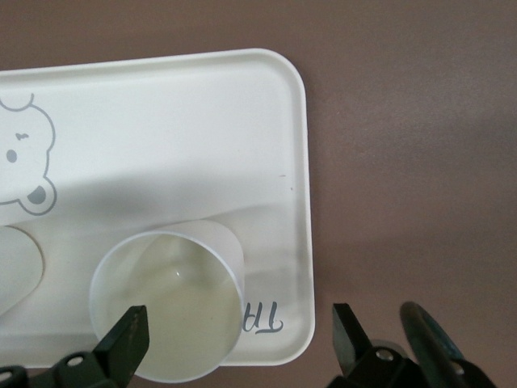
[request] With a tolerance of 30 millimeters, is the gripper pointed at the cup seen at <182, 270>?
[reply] nope
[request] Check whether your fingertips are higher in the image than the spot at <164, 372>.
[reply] Yep.
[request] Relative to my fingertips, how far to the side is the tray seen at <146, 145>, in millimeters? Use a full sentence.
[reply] With respect to the gripper tips, the lateral displacement of the tray seen at <146, 145> is 71 millimeters left.
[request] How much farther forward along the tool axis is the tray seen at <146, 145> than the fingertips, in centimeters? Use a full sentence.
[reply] In the gripper's forward direction, the gap from the tips to the tray seen at <146, 145> measures 7 centimeters.
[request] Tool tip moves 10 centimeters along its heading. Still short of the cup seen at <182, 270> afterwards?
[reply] nope
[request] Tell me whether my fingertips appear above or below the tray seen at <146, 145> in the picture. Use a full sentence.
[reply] The fingertips appear below the tray seen at <146, 145> in the picture.
